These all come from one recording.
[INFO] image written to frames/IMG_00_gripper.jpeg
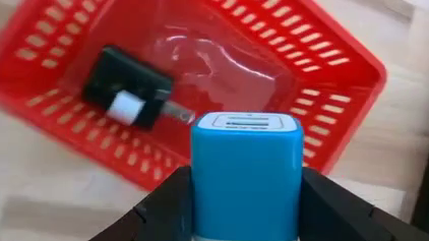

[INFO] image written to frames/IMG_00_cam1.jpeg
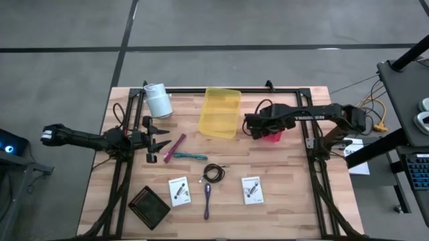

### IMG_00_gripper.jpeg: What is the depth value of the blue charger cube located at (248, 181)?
8.9 centimetres

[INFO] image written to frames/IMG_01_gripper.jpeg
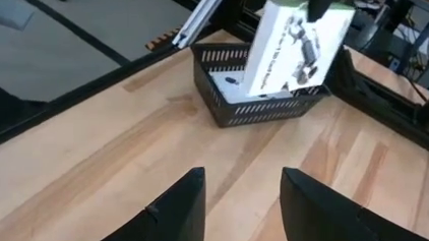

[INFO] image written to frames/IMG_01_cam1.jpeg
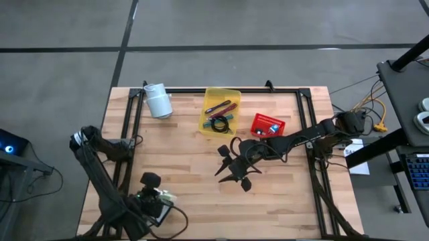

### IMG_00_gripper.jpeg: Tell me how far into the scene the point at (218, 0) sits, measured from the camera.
18.9 centimetres

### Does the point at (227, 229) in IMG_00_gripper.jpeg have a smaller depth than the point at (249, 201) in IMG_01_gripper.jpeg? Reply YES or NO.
YES

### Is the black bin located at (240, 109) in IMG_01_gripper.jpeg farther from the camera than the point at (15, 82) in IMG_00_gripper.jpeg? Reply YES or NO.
YES

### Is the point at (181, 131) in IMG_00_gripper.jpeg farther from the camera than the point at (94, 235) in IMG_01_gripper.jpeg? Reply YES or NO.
NO

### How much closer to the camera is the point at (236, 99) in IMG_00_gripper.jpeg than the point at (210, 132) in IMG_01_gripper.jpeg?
18.2 centimetres

